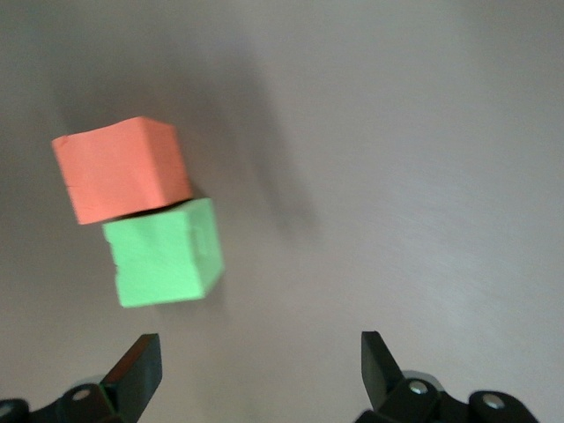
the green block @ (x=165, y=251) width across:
7.8 cm
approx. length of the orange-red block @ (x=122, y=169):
8.3 cm
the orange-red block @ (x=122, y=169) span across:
5.6 cm
